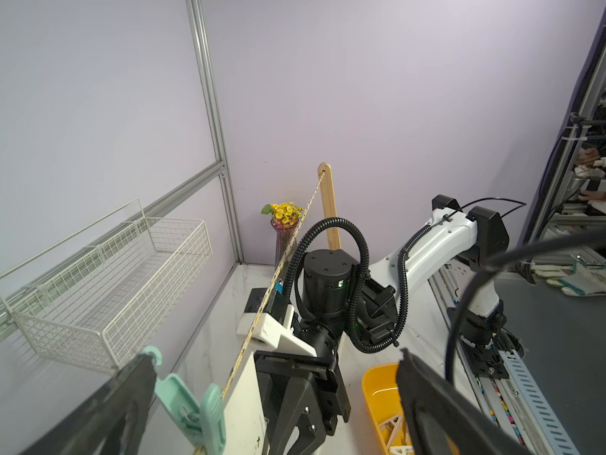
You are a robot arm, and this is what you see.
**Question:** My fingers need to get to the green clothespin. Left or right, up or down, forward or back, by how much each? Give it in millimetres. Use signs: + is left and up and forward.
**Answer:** 44, -63, 16

